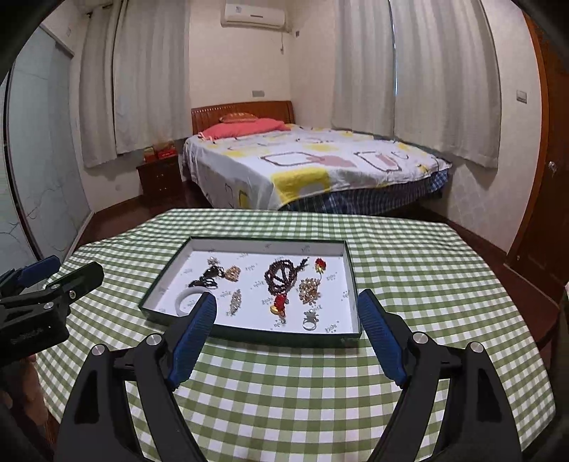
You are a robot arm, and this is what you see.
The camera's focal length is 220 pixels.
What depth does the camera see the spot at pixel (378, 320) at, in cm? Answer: Estimated at 8.9 centimetres.
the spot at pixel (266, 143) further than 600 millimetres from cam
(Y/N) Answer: Y
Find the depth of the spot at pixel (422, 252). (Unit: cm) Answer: Maybe 42.4 centimetres.
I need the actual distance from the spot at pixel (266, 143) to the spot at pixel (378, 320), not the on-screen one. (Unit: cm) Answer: Straight line: 143.6 centimetres.
